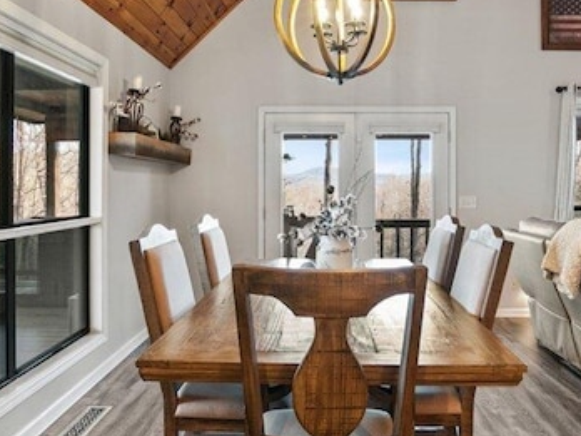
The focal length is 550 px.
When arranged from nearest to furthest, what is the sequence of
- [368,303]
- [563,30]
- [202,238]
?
[368,303], [202,238], [563,30]

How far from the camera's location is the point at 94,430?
285cm

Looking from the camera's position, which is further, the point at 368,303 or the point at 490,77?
the point at 490,77

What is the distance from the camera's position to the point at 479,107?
5.02m

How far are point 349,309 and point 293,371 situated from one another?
0.36 meters

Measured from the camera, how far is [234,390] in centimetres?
207

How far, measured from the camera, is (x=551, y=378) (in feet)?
11.3

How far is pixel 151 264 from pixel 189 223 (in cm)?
332

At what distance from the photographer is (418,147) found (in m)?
5.11

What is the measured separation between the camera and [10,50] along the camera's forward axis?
261cm

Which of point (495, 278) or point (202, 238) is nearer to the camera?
point (495, 278)

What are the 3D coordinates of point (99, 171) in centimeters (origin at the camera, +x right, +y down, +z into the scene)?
(-121, -30, 354)

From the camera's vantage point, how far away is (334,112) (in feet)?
16.7

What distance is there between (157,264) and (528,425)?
2.07 meters

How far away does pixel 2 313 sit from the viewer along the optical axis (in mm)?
2712

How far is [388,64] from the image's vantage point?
4996mm

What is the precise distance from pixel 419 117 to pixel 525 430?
303 centimetres

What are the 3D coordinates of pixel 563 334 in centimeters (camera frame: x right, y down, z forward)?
(172, 73, 342)

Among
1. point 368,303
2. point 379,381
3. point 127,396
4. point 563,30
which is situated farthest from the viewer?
point 563,30

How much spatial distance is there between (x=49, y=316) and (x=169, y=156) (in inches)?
65.9

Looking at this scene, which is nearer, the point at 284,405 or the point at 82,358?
the point at 284,405

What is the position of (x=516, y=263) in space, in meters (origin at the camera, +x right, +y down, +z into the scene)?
(1.58, 0.31, 3.78)

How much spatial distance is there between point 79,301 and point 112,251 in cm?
40
